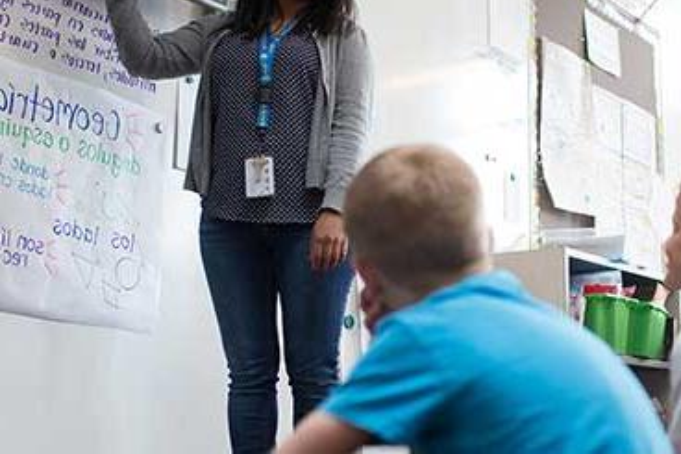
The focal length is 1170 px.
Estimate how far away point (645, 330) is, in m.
3.236
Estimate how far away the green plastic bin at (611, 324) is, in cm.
310.4
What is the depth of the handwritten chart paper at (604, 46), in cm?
414.5
